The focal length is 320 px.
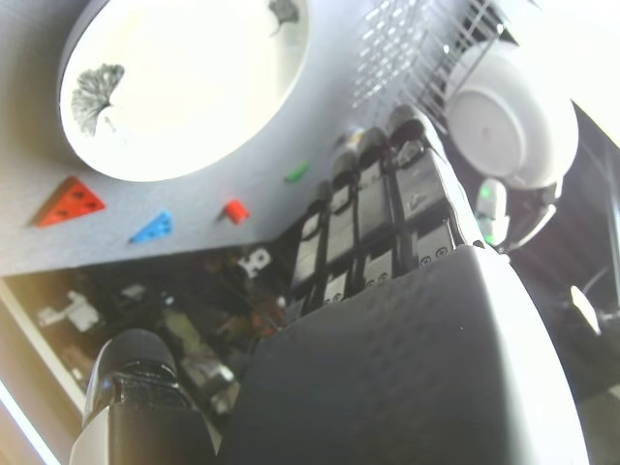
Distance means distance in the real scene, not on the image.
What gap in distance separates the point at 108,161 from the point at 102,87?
0.165 ft

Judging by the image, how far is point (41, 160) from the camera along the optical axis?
206mm

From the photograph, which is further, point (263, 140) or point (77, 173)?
point (263, 140)

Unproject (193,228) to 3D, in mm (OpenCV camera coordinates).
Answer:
(-208, -30, 479)

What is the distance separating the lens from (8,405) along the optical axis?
1.287 feet

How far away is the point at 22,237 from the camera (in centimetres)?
24.9

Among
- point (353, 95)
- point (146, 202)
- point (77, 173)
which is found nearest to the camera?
point (77, 173)

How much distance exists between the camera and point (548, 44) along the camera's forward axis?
1.382 ft

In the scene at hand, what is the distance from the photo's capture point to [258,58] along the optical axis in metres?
0.270

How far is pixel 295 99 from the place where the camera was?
372 mm

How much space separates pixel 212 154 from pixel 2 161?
0.161 meters

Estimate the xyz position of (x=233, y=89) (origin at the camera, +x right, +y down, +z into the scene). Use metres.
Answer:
(-0.087, -0.141, 0.284)

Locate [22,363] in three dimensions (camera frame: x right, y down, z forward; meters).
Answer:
(-0.448, 0.169, 0.449)

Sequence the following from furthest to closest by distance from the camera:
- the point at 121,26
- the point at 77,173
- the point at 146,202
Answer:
1. the point at 146,202
2. the point at 77,173
3. the point at 121,26

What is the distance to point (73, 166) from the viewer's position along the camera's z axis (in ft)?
0.752

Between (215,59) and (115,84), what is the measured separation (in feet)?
0.247

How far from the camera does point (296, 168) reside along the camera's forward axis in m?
0.577

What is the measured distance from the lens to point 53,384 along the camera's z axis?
0.479m

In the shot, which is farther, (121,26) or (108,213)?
(108,213)

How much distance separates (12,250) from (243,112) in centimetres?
22.8

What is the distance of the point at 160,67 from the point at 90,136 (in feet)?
0.213

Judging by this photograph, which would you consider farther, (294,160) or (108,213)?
(294,160)

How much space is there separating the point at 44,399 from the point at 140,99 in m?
0.481
